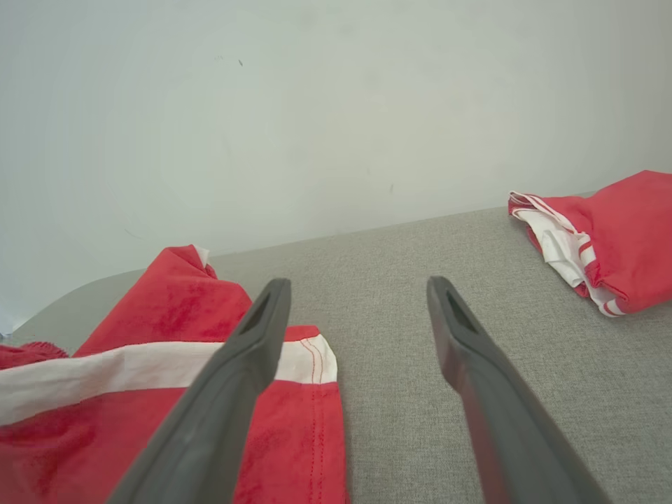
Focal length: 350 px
Along the optical axis, point column 371, row 121 is offset behind point column 528, row 267 by 25.1 cm.
The distance from the camera to point column 435, row 187 is 54.6 cm.
Point column 435, row 187 and point column 371, row 121 sit about 14.5 cm from each other.
How much farther point column 245, row 52 is than point column 500, row 218 from the camera: 15.3 cm.
